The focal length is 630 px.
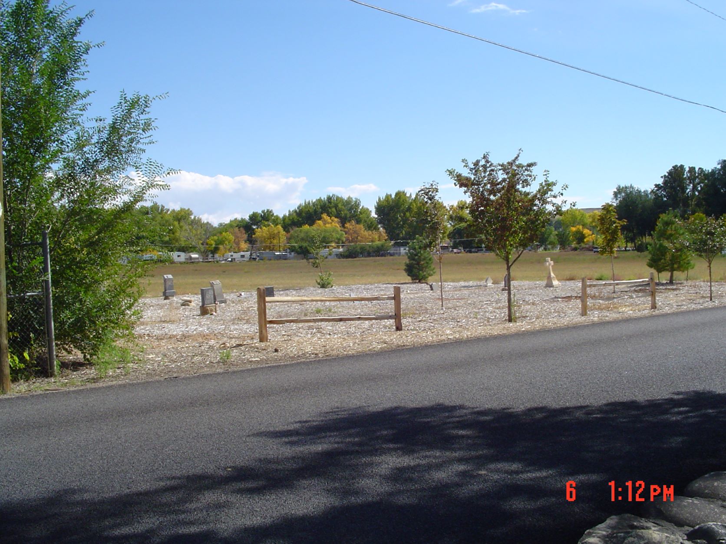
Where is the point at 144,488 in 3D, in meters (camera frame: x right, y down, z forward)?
(-1.63, 1.62, 4.74)

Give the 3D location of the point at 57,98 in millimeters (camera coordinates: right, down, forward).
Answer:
(-5011, -2857, 10398)

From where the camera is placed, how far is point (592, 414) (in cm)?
655

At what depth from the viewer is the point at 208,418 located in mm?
6863

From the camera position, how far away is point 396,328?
1502 cm

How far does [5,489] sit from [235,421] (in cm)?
231

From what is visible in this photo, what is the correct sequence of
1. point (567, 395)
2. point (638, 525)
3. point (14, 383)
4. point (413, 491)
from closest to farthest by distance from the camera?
point (638, 525) < point (413, 491) < point (567, 395) < point (14, 383)

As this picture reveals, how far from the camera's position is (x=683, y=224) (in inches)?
1109

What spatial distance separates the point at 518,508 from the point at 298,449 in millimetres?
2136

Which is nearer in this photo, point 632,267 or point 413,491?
point 413,491

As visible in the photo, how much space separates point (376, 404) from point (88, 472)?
319 cm

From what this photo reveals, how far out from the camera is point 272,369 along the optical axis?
33.2 ft

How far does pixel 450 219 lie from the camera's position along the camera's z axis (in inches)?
955

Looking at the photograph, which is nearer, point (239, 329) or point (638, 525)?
point (638, 525)

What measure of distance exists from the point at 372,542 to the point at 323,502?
674 millimetres

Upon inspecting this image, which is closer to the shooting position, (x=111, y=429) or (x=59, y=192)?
(x=111, y=429)

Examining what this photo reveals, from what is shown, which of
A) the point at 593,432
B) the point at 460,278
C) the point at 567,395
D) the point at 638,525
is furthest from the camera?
the point at 460,278

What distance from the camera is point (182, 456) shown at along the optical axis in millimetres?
5527

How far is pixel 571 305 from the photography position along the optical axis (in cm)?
2216

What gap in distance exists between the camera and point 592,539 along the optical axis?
3.63 metres

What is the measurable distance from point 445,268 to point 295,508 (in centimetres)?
6192

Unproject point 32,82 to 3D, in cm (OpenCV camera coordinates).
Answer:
(-524, -301, 1004)

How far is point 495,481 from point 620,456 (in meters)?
1.26
